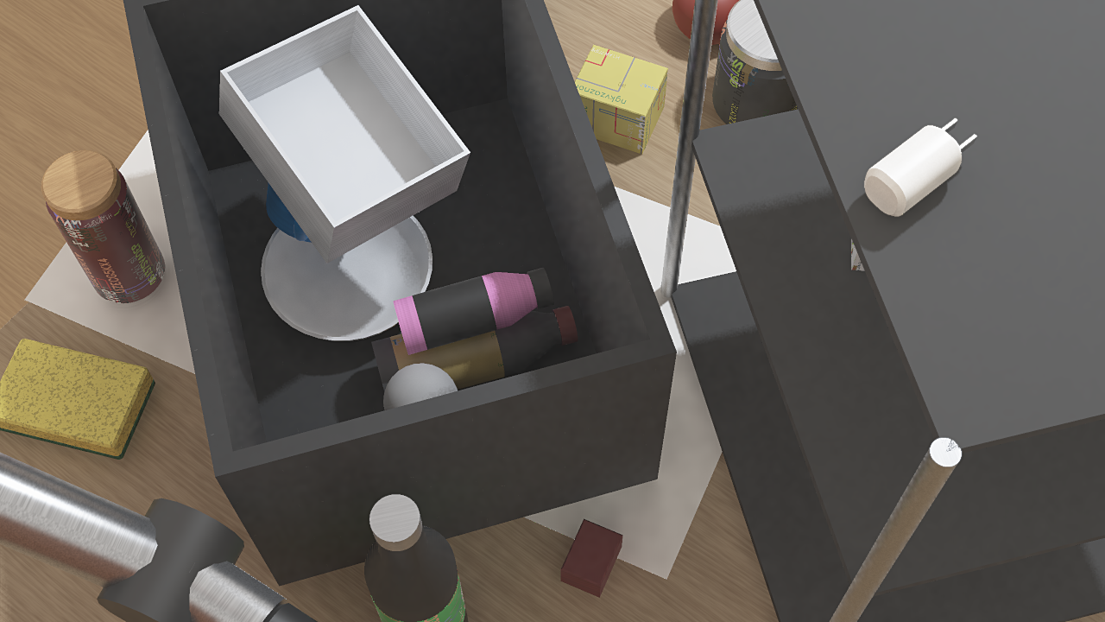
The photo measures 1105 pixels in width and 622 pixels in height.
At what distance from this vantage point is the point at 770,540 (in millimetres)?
1066

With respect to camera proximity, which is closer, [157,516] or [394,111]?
[157,516]

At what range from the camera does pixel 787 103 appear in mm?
1208

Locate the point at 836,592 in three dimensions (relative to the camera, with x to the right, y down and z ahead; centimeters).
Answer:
(21.1, 20.9, 104.7)

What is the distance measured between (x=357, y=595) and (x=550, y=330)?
252 millimetres

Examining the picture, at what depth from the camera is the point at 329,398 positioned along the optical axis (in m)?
1.13

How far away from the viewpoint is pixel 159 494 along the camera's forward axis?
3.597ft

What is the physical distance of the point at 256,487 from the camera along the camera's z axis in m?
0.90

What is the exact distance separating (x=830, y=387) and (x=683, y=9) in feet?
1.63

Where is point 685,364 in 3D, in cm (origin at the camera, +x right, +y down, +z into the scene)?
(10.8, 4.3, 114.6)

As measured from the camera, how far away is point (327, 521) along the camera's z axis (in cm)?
97.9

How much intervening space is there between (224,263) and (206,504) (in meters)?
0.20

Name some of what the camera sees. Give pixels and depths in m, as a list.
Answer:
- bowl (346,282): 1.177 m
- block (591,558): 1.038 m

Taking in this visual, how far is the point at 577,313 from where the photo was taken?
116.6cm

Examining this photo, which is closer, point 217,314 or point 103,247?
point 217,314

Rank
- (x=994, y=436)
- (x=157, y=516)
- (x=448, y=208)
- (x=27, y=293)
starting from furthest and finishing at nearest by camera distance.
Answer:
1. (x=27, y=293)
2. (x=448, y=208)
3. (x=157, y=516)
4. (x=994, y=436)

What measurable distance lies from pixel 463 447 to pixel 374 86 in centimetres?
31.9

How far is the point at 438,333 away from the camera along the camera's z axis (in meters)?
1.06
